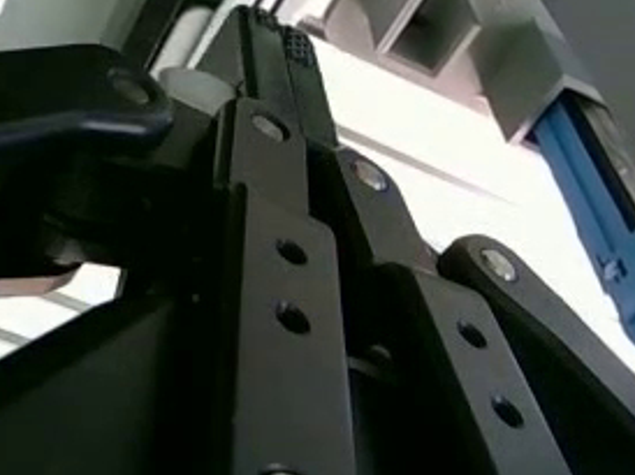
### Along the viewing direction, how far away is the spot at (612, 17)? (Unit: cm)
31.5 cm

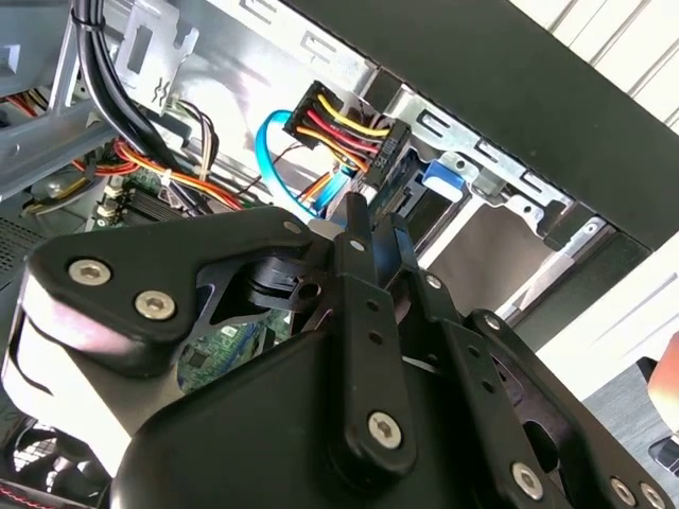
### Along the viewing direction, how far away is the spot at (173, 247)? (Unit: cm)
8.3 cm

